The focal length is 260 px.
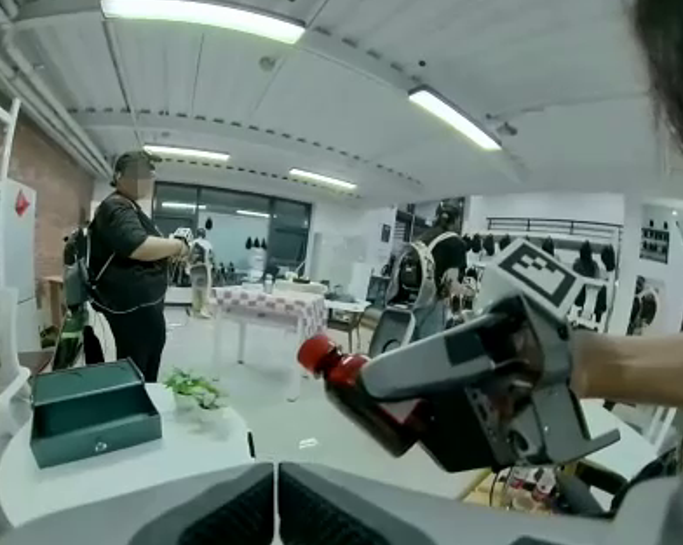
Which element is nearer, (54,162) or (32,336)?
(32,336)

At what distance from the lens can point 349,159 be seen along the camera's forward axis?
429.8 cm

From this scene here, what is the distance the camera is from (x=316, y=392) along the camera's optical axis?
6.734ft

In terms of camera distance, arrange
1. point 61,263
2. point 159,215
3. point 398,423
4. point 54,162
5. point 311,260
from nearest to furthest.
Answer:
point 398,423 < point 54,162 < point 61,263 < point 159,215 < point 311,260

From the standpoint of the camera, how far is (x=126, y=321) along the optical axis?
1.008m

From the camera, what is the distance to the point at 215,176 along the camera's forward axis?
4.344 meters

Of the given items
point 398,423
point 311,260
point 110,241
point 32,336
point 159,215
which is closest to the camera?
point 398,423

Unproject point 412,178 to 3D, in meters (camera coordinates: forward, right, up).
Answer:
(4.886, 1.278, 1.690)

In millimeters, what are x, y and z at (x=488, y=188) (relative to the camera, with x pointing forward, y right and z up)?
(4548, 2538, 1490)

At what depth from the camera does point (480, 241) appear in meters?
3.546

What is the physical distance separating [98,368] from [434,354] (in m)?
0.685

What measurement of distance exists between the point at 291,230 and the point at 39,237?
4017 mm

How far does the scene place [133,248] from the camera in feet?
3.037

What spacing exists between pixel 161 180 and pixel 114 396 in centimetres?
486.7

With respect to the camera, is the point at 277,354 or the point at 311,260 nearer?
the point at 277,354

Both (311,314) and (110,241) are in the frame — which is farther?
(311,314)

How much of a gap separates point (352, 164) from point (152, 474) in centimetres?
459.8

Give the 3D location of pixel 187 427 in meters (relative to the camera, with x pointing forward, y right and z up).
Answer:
(0.402, -0.301, -0.305)

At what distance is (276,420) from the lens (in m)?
1.544

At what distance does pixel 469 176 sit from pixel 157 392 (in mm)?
4931

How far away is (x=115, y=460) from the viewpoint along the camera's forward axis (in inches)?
9.98

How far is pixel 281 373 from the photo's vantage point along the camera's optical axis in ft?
7.440

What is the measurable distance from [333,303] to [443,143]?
2.558m
